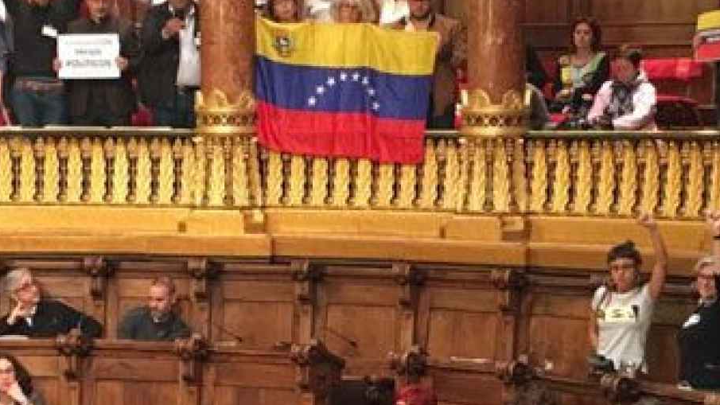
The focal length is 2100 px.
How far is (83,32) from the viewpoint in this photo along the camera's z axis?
12.3 meters

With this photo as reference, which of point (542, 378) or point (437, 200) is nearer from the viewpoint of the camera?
point (542, 378)

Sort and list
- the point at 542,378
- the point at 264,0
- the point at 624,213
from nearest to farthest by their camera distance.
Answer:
the point at 542,378, the point at 624,213, the point at 264,0

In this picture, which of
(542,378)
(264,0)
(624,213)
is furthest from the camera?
(264,0)

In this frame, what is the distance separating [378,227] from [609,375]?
3.53 m

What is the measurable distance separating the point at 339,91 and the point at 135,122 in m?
1.78

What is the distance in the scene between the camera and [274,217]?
12129 mm

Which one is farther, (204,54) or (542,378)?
(204,54)

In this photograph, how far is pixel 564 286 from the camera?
10770mm

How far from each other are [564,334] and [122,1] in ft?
17.7

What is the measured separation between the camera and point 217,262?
1193cm

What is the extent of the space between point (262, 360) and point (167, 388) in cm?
58

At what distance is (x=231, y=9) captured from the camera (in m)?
12.1

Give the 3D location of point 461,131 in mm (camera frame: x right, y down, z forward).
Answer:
(566, -394, 11663)

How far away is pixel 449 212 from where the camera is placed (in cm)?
1171

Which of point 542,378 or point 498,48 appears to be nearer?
point 542,378

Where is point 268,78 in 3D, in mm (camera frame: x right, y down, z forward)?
(-526, -714, 12149)

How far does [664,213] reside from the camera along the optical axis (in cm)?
1084

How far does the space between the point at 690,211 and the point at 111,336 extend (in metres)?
3.44

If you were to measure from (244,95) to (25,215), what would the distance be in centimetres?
153

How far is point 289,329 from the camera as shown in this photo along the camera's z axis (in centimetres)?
1173

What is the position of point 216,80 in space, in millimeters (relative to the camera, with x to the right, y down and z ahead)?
(-827, -699, 12146)

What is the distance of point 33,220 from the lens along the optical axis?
492 inches
